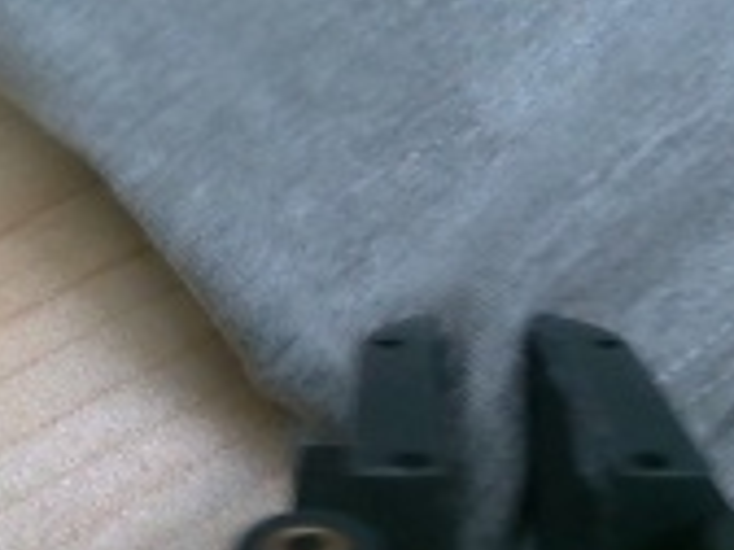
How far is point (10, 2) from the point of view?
0.356 feet

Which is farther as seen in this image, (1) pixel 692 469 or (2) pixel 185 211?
(2) pixel 185 211

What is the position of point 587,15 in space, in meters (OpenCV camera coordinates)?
(0.028, -0.033, 0.123)

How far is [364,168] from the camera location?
0.106 metres

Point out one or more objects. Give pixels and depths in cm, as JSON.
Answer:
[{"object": "grey cloth", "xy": [605, 85], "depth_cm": 11.7}]

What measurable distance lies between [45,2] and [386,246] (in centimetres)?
4.7

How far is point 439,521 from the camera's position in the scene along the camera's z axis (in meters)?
0.073

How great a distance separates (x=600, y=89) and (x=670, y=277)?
0.082ft

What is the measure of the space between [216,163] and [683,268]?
5.5cm

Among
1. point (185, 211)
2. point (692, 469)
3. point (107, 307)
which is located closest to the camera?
point (692, 469)

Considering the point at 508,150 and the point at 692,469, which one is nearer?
the point at 692,469

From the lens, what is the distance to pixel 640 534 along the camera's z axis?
2.85 inches

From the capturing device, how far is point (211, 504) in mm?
110

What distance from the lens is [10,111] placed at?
0.453ft

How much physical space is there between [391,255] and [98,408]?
1.64 inches

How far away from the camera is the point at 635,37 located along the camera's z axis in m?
0.123

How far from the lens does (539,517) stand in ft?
0.297

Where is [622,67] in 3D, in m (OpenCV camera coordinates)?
(0.032, -0.026, 0.120)
